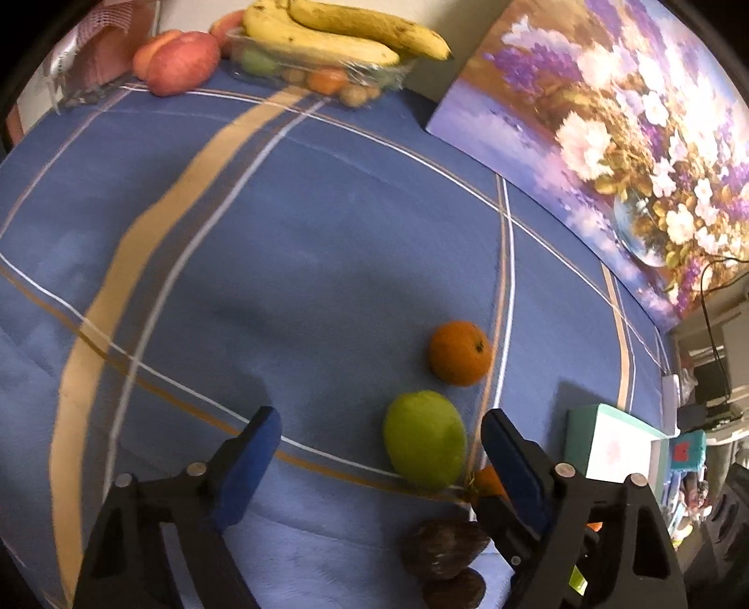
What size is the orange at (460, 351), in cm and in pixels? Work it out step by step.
Actual size ≈ 3.4 cm
Edge pixels: (460, 320), (460, 385)
Size in the image = 385 - 320 = 65 px
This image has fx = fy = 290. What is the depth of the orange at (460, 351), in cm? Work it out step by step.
Depth = focal length × actual size / size in the image = 290 × 3.4 / 65 = 15.2 cm
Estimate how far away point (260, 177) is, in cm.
15.4
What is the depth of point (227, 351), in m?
0.122
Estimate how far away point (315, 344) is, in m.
0.138
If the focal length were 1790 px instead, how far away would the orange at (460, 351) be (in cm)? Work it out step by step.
Depth = focal length × actual size / size in the image = 1790 × 3.4 / 65 = 93.6 cm
